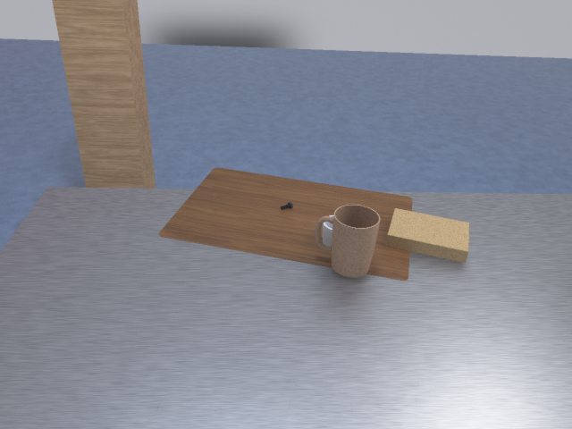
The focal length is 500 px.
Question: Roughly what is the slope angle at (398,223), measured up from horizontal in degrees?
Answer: 0

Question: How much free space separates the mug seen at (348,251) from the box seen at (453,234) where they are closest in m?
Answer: 0.063

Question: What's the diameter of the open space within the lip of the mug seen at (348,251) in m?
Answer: 0.073

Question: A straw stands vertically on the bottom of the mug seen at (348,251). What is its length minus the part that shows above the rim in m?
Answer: 0.100

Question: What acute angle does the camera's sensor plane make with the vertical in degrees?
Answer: 31

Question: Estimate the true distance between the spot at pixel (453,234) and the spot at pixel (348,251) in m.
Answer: 0.242

